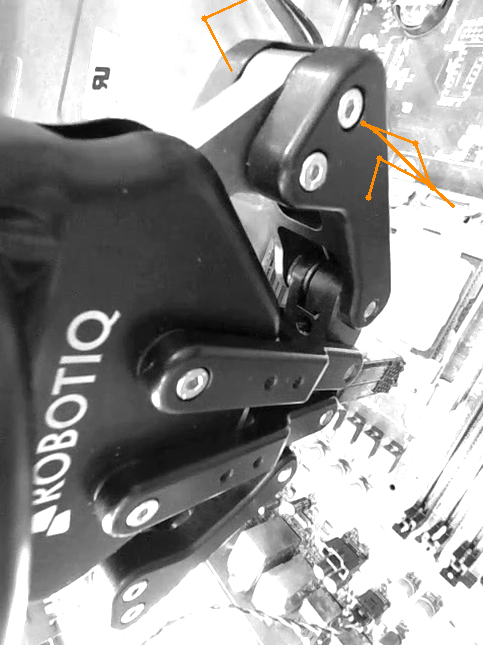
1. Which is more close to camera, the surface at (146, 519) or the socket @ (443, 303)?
surface at (146, 519)
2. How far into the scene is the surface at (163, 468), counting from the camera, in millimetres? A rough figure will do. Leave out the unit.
84
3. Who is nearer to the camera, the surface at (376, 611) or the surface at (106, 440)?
surface at (106, 440)
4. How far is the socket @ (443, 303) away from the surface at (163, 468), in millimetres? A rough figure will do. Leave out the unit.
133
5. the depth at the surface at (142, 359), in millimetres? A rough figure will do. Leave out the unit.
76
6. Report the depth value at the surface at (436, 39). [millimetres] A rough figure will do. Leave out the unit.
163
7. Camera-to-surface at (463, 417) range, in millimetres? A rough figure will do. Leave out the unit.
161
